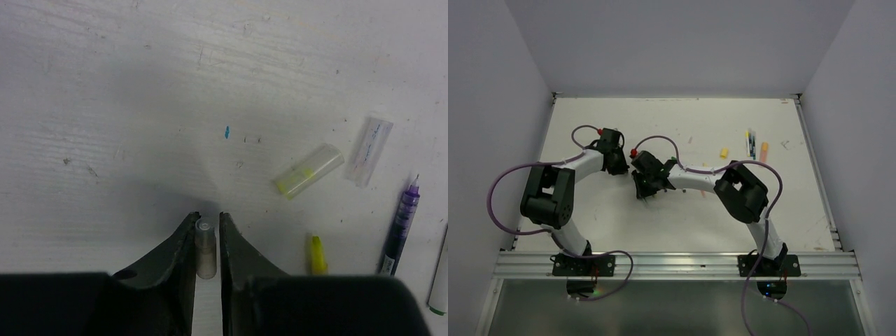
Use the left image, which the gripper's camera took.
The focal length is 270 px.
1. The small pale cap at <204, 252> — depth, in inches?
Around 5.2 in
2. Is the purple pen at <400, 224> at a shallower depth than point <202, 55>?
No
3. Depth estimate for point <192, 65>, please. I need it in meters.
Around 0.124 m
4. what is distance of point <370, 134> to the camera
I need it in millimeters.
Around 162 mm
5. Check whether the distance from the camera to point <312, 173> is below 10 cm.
No
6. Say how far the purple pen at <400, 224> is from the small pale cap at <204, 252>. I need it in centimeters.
Around 14.4 cm
